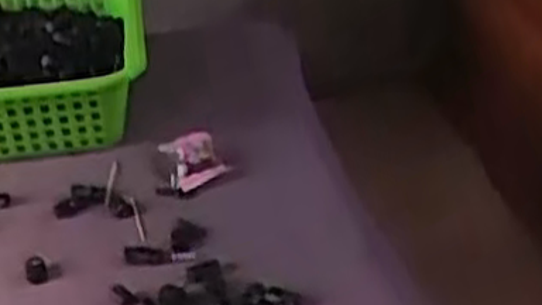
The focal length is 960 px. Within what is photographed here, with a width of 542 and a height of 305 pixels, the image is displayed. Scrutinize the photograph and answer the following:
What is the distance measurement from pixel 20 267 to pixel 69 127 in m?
0.15

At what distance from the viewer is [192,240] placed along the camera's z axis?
68.7 centimetres

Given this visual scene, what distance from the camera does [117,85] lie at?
30.61 inches

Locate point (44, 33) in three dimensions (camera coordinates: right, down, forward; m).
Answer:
(-0.222, -0.117, 0.940)

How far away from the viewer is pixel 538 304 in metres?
1.64

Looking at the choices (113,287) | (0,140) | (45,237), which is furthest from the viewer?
(0,140)

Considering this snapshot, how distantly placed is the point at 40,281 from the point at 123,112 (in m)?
0.20

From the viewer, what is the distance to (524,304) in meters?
1.64

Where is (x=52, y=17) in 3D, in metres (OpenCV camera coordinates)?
(-0.215, -0.133, 0.946)

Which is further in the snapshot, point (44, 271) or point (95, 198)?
point (95, 198)

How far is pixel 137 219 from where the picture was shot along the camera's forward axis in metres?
0.72

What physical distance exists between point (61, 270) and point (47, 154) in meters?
0.17

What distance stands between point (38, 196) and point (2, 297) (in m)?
0.12

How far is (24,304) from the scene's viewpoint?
0.64 m

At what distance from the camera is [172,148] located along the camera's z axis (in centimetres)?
78.1

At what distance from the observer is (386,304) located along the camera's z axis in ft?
2.01

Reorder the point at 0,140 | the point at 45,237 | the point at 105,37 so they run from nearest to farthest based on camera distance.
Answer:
the point at 45,237
the point at 0,140
the point at 105,37

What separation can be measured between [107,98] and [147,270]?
175 mm

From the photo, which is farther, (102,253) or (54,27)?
(54,27)

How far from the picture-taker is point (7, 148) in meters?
0.79

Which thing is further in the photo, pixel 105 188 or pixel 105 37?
pixel 105 37

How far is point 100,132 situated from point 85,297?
0.20 meters

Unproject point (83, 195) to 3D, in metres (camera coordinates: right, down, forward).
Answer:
(-0.146, 0.034, 0.748)
